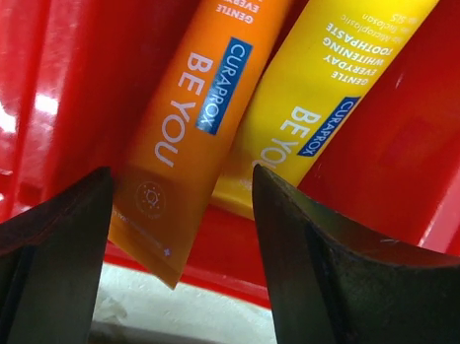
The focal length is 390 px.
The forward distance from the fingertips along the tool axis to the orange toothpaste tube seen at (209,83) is 0.008 m.
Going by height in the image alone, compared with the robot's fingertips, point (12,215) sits lower.
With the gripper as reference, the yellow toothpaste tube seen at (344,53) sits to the right.
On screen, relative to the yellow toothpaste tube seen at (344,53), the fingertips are lower.
